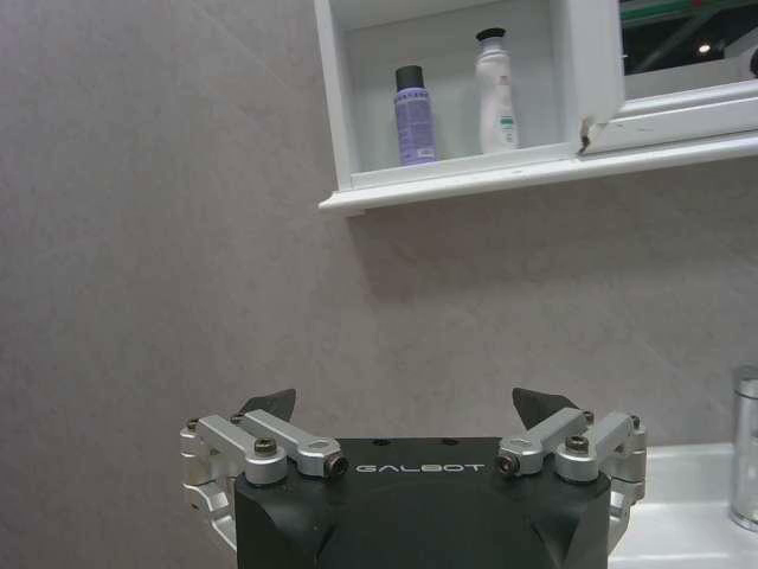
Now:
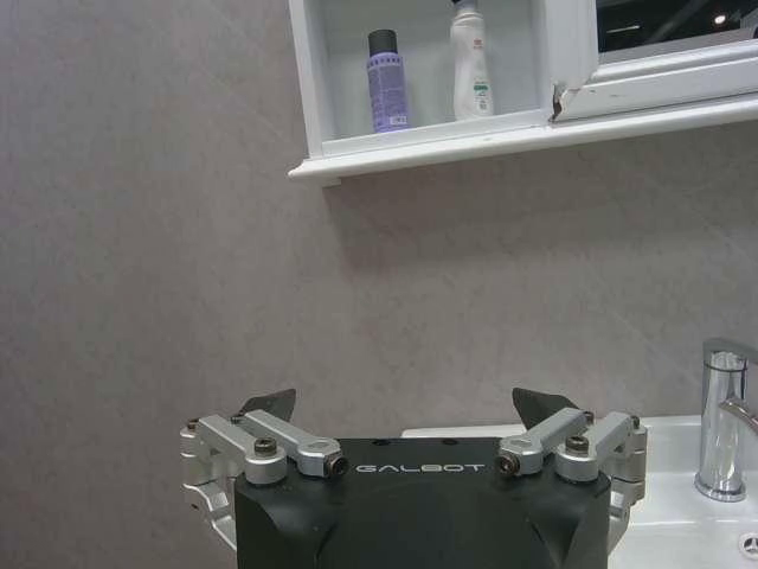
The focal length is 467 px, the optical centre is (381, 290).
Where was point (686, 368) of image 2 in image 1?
[712, 395]
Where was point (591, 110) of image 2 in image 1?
[620, 144]
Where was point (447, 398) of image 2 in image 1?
[471, 428]
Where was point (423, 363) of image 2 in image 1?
[447, 392]
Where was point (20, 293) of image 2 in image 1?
[37, 323]
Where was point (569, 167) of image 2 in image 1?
[592, 197]
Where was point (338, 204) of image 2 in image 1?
[362, 234]
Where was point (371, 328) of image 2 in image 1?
[394, 358]
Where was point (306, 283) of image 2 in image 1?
[328, 313]
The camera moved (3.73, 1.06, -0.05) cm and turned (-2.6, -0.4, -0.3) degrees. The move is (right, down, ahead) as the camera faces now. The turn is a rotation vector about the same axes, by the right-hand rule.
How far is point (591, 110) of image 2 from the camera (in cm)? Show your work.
Same point in image 1: (620, 144)
Lens distortion: small
With the camera's turn undone = (620, 144) rotated by (2.6, 0.4, 0.3) degrees = (629, 121)
Shift in x = 629 - 591 = 38 px
Pixels from centre = 629 - 381 = 248 px
Depth = (focal length * move right - pixels from centre * move ahead) / shift = (467 * 3.73 - 248 * (-0.05)) / 38 = (1741.91 - (-12.4)) / 38 = 1754.31 / 38 = 46.2 cm
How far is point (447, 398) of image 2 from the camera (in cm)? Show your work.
Same point in image 1: (471, 428)
Lens distortion: small
With the camera's turn undone = (471, 428) rotated by (2.6, 0.4, 0.3) degrees = (473, 406)
Shift in x = 473 - 447 = 26 px
Pixels from centre = 473 - 381 = 92 px
Depth = (focal length * move right - pixels from centre * move ahead) / shift = (467 * 3.73 - 92 * (-0.05)) / 26 = (1741.91 - (-4.6)) / 26 = 1746.51 / 26 = 67.2 cm
